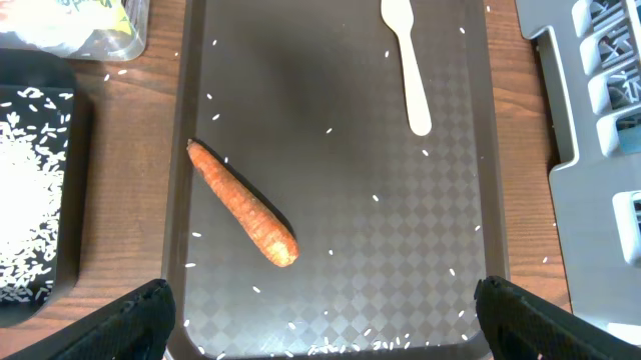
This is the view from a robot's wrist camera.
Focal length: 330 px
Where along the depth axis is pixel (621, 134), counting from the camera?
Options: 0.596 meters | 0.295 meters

0.295 meters

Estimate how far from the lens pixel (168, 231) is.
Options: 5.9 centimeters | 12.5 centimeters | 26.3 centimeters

26.3 centimeters

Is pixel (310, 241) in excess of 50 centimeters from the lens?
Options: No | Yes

No

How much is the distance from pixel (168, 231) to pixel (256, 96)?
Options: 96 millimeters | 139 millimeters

139 millimeters

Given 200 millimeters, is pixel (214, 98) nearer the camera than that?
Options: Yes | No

No

